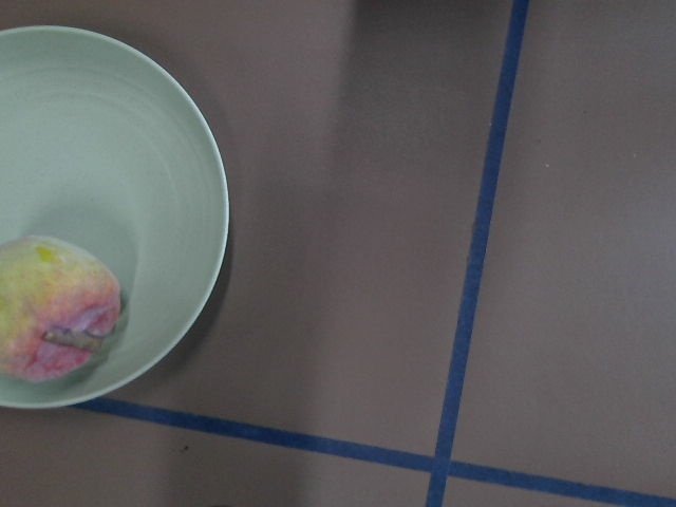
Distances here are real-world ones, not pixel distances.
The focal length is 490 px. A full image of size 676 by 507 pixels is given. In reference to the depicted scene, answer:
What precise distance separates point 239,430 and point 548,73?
0.300 meters

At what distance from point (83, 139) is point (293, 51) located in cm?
14.6

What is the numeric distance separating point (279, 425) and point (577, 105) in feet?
0.910

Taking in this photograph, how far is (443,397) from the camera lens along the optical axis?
0.305 metres

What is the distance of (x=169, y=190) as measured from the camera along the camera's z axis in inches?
11.96

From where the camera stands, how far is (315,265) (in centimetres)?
31.0

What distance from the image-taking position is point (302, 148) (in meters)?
0.314

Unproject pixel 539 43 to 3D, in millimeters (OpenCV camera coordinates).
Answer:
(129, -134, 314)

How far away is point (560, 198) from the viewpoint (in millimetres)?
309

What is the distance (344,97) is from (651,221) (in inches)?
8.25

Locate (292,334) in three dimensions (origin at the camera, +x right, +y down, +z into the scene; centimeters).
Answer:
(-3.0, 5.2, 30.9)

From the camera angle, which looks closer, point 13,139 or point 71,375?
point 71,375

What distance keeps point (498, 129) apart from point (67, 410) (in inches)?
12.88

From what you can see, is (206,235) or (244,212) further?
(244,212)

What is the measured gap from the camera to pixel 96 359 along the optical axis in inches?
11.57

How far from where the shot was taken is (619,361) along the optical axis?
0.305 m

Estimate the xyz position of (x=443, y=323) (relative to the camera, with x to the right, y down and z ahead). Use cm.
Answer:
(6.5, 4.5, 30.7)

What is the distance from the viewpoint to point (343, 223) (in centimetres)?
31.1

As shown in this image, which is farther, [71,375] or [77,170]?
[77,170]

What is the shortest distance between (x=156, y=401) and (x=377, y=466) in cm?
14.4

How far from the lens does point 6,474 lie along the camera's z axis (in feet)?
1.009
